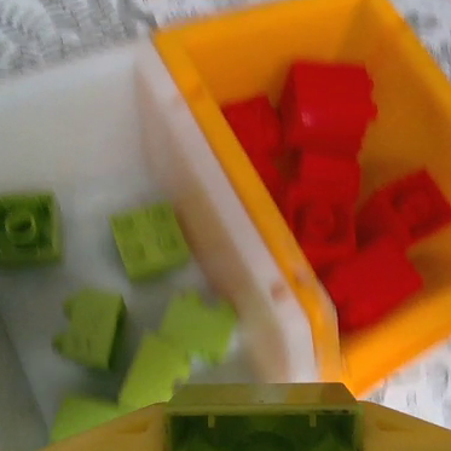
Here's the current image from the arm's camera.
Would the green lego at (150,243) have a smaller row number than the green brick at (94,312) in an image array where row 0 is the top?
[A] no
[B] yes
B
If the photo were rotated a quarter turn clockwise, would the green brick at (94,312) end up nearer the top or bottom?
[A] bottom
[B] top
B
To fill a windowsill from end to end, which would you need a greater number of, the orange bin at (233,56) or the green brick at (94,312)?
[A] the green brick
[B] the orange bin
A
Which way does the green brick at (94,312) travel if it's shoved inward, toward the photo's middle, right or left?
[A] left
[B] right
B
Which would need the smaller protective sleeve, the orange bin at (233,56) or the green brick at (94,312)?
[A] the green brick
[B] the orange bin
A
